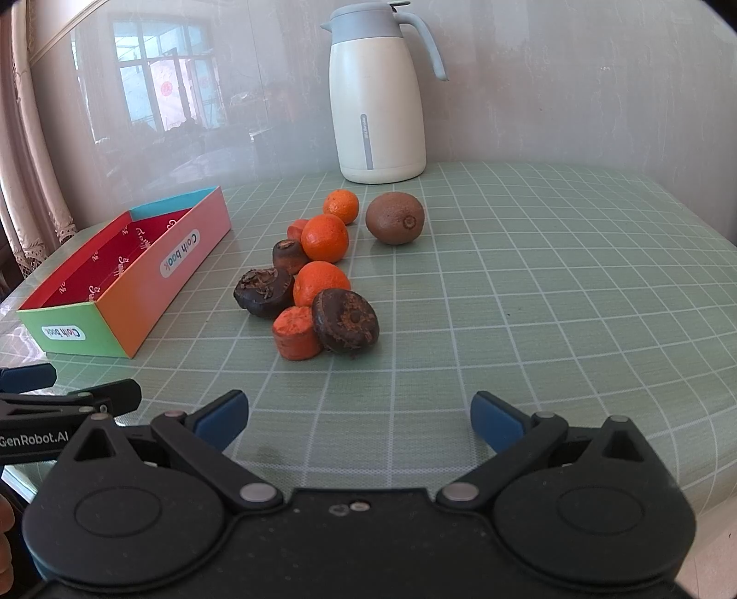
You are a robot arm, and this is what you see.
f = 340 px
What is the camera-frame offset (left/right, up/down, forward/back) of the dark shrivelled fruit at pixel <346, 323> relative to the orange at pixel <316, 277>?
0.8 inches right / 1.1 inches down / 1.2 inches back
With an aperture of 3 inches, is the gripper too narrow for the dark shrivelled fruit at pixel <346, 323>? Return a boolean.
false
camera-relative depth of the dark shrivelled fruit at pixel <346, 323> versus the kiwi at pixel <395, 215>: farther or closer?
closer
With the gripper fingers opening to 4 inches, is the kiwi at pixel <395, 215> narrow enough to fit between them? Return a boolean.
true
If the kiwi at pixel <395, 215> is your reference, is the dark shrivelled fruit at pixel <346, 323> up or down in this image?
down
